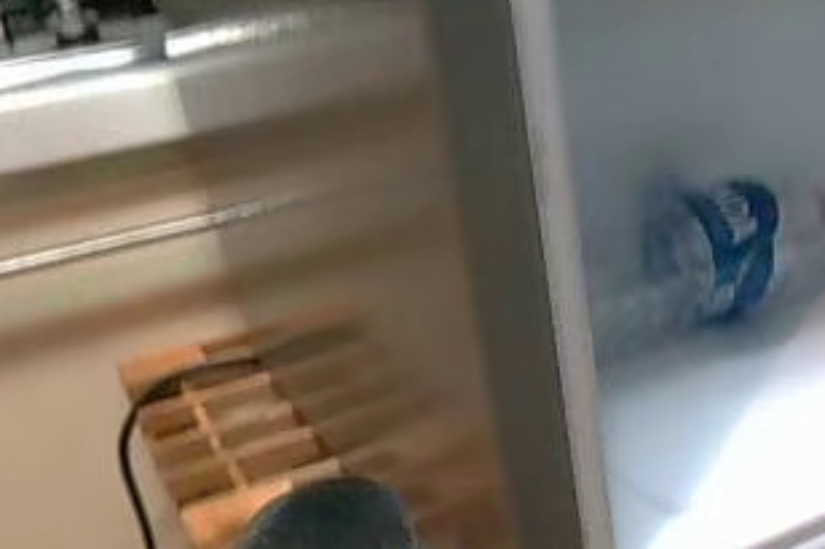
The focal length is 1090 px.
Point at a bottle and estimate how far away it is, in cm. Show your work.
Pixel: (724, 258)
Edge pixels: (708, 189), (747, 314)
Apparent size = sqrt((747 - 708)^2 + (314 - 189)^2) = 131 px
Real size ≈ 6.3 cm
Distance = focal length * real size / apparent size = 1090 * 6.3 / 131 = 52.4 cm
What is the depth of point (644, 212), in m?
0.524
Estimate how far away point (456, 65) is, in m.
0.264
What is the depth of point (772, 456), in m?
0.433
